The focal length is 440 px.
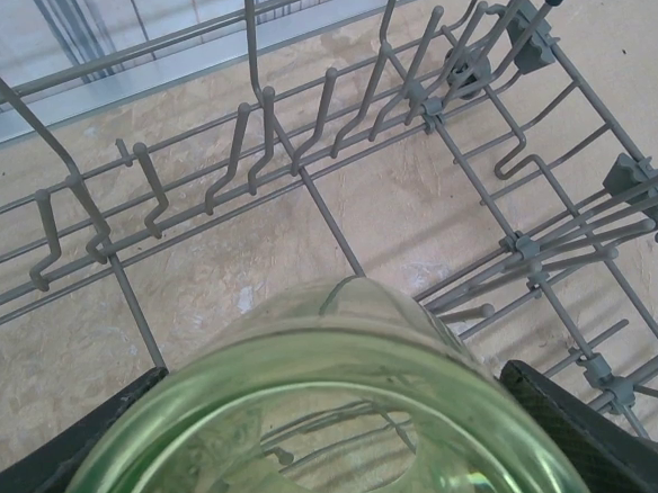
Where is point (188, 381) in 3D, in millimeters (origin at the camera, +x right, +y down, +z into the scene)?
(-24, 23, 76)

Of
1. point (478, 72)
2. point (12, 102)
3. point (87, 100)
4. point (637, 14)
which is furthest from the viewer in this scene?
point (637, 14)

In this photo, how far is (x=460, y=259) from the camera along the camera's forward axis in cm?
28.4

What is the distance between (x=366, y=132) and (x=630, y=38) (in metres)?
0.270

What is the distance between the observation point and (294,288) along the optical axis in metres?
0.259

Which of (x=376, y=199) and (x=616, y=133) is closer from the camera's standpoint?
(x=616, y=133)

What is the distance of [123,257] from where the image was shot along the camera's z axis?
261 mm

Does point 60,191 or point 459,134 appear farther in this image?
point 459,134

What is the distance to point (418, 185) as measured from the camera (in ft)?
0.971

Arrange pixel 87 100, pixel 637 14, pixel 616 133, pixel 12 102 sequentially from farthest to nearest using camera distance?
pixel 637 14 → pixel 87 100 → pixel 616 133 → pixel 12 102

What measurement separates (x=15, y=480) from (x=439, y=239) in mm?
255

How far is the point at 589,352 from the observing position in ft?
0.771

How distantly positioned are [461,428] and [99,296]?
0.236 m

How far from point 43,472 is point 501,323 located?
258mm

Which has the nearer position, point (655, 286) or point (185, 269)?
point (185, 269)

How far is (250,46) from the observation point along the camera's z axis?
22.0 centimetres

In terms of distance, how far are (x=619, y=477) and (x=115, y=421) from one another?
0.079 m

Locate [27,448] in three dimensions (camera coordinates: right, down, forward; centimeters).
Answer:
(-15.5, 10.4, 22.6)

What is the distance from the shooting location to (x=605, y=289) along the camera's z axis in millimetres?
289

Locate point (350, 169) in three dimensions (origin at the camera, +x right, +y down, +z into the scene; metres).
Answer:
(0.015, -0.052, 0.294)

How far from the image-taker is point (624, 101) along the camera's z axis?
338 mm

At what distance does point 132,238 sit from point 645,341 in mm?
320

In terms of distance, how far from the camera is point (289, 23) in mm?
329
